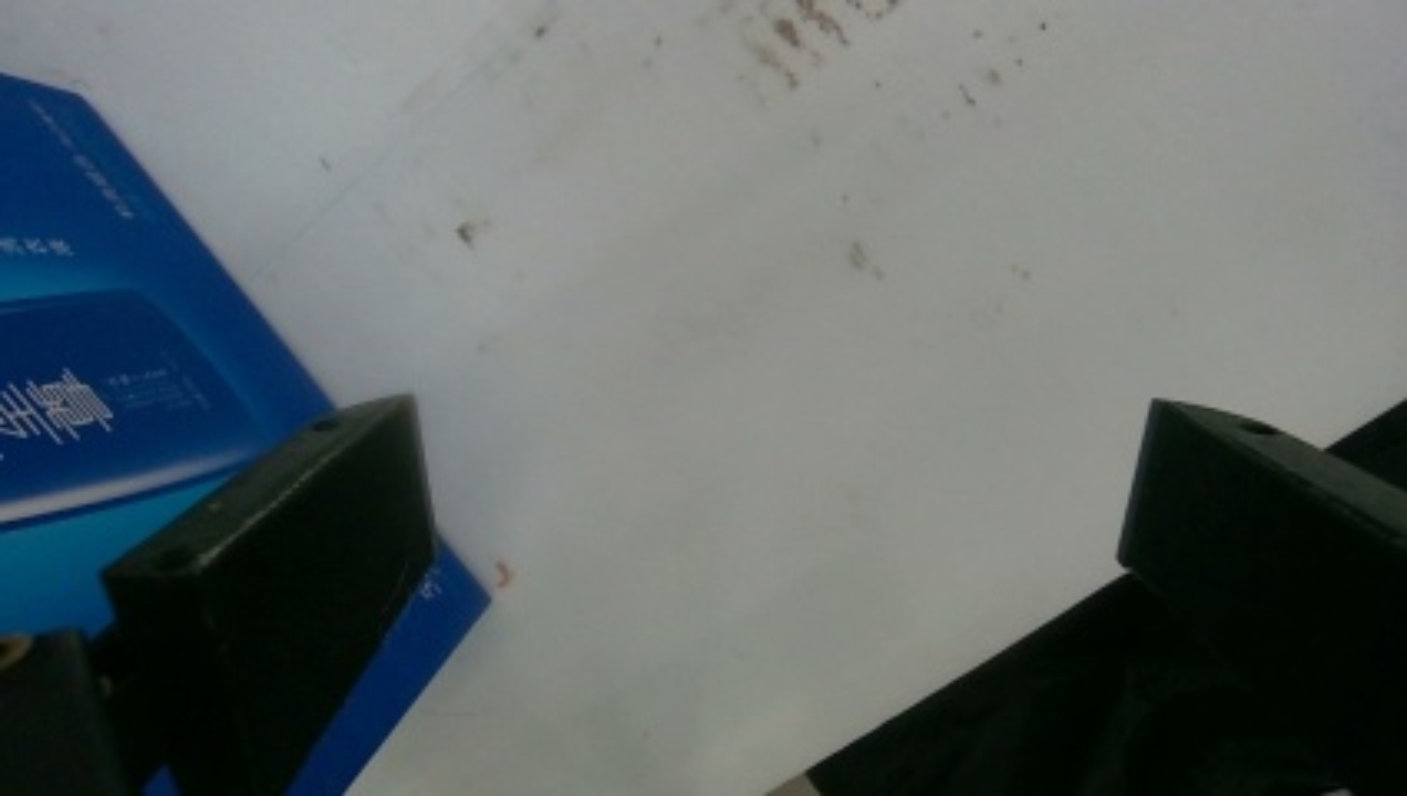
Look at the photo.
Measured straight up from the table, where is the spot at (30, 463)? It's 11.6 cm up.
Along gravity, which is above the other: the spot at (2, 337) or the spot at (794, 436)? It's the spot at (2, 337).
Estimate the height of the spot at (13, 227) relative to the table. It's 7.1 cm up.
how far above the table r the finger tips The drop is 15.9 cm.
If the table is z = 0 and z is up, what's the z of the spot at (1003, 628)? Its height is 0.0 cm.
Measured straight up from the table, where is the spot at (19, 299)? It's 8.7 cm up.
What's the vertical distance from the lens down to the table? The camera is at 26.9 cm.
